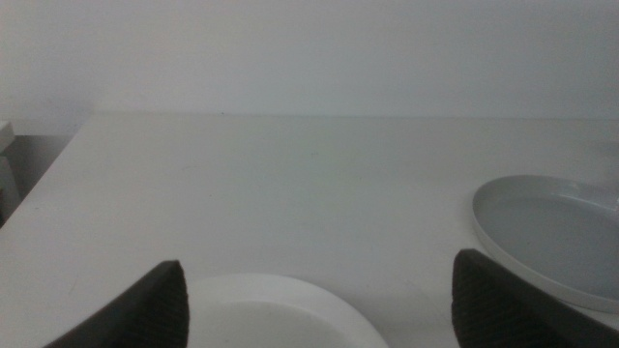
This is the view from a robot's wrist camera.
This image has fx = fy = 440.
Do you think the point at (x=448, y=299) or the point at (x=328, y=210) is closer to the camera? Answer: Looks like the point at (x=448, y=299).
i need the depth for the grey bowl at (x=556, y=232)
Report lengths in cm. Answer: It's about 41 centimetres away.
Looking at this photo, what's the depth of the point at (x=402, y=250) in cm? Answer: 38 centimetres, roughly.
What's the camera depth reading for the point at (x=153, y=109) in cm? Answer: Maybe 63 centimetres.
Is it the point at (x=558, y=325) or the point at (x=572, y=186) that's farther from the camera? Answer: I'd go with the point at (x=572, y=186).
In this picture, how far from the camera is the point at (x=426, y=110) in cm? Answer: About 67 centimetres from the camera.
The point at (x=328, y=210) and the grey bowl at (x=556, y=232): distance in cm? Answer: Estimated: 22 centimetres.
